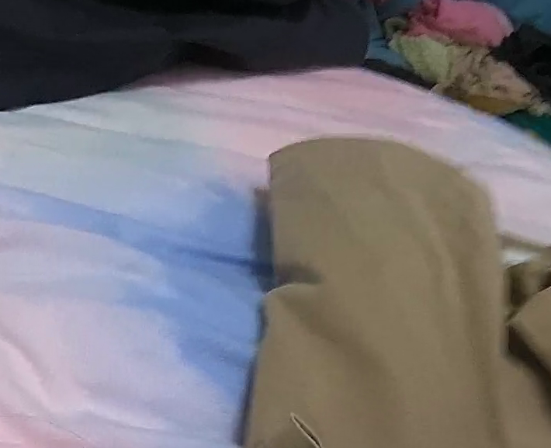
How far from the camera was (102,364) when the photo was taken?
188 millimetres

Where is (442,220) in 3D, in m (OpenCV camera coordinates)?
(0.075, -0.003, 0.256)

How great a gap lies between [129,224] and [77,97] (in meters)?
0.121

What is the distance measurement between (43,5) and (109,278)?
19.4 centimetres

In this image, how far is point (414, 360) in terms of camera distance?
7.95 inches

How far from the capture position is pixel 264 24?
0.402m

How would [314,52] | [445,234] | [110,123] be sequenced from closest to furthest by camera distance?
1. [445,234]
2. [110,123]
3. [314,52]

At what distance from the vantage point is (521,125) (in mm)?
1107

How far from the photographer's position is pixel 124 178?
28.9 cm

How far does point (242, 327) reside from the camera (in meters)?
0.218

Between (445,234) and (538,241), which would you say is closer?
(445,234)

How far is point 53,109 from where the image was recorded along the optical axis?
32.1cm

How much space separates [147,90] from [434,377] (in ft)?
0.856

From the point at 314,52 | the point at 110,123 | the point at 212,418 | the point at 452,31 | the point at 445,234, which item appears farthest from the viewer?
the point at 452,31

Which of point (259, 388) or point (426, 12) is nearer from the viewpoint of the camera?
point (259, 388)

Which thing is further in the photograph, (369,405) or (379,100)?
(379,100)

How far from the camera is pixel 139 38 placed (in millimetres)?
346

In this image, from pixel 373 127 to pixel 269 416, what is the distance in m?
0.296

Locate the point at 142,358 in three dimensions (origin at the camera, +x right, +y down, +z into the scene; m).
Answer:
(-0.046, 0.045, 0.193)

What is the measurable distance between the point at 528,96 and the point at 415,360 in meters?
1.104

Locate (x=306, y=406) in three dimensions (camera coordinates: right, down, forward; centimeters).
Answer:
(1.0, 6.0, 18.6)

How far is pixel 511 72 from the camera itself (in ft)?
3.839

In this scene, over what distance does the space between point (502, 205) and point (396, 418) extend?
0.272m
